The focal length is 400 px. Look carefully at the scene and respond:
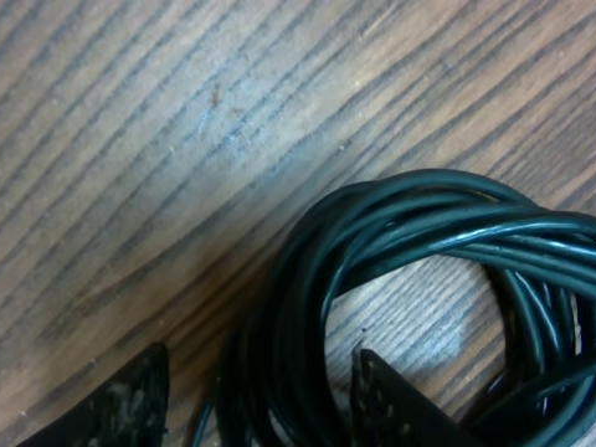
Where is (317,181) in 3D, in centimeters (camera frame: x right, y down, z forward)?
(0.5, -1.2, 11.3)

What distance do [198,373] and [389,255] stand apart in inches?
2.42

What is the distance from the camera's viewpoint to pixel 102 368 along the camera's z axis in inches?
4.25

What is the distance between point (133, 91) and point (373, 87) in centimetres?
6.6

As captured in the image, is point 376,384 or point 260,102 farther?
point 260,102

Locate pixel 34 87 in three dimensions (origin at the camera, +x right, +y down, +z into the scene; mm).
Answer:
(-72, -37, 104)

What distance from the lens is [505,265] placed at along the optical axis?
0.350ft

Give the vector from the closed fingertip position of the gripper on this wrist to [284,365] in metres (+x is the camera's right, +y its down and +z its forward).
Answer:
(0.005, 0.000, 0.000)

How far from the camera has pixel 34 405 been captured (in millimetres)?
106

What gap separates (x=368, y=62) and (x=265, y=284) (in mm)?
68

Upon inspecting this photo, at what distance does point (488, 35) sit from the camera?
0.387ft

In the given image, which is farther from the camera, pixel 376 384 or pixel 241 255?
pixel 241 255

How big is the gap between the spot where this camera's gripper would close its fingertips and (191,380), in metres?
0.028

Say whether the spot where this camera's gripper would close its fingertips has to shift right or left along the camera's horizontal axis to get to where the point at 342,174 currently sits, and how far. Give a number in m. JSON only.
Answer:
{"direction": "right", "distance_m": 0.021}

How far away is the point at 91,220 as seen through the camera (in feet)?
0.350

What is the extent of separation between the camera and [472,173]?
0.364 feet

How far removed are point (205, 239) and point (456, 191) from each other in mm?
67

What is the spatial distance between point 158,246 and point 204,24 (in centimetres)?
6.3

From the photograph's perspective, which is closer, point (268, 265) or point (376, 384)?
point (376, 384)

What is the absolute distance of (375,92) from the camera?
115 mm

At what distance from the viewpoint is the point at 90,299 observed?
107 millimetres

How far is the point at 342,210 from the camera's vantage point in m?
0.101

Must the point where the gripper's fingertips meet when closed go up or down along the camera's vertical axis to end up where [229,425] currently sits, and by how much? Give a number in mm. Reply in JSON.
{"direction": "down", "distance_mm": 20}

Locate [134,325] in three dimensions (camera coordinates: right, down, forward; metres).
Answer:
(-0.045, 0.028, 0.109)

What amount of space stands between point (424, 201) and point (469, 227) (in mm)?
12
